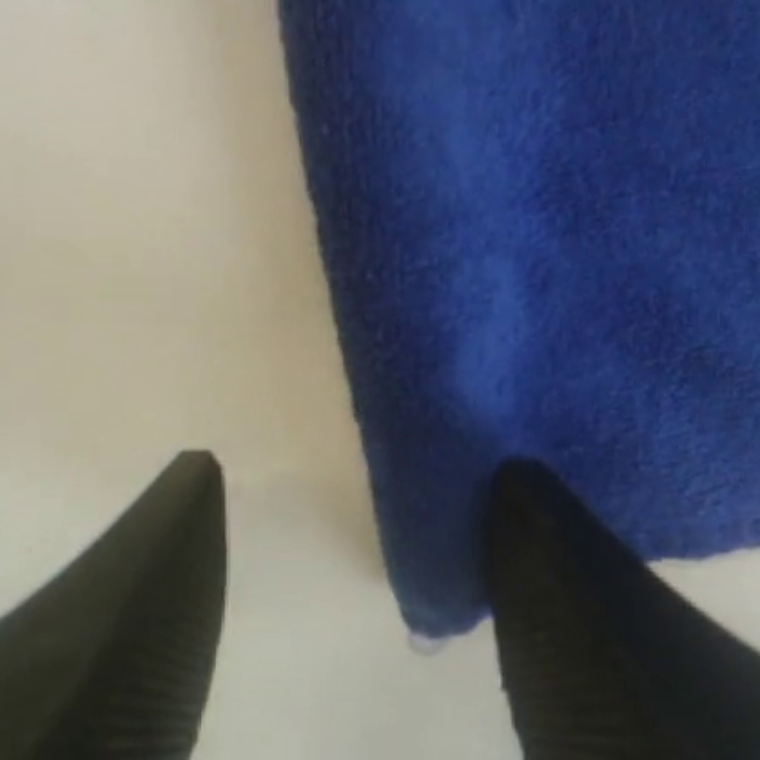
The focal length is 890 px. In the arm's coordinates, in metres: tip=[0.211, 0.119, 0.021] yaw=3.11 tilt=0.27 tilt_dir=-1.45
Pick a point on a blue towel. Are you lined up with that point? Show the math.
Blue towel: at (619, 129)
Where the gripper would land: (356, 487)
Offset right in the picture ≈ 0.035 m
Offset up in the picture ≈ 0.054 m
Picture right, in the arm's axes = (cos(yaw), sin(yaw)) = (cos(3.11), sin(3.11)) = (-1.000, 0.032)
Picture up, in the arm's axes = (-sin(yaw), cos(yaw)) = (-0.032, -1.000)
Move = offset right · picture right + offset up · picture up = 0.035 · (-1.000, 0.032) + 0.054 · (-0.032, -1.000) = (-0.037, -0.053) m
Goal = tip + move = (0.211, 0.119) + (-0.037, -0.053) = (0.174, 0.066) m
Distance to move = √((-0.037)² + (-0.053)²) = 0.065 m
Lined up (within 0.02 m)? 0.065 ≥ 0.02, so no
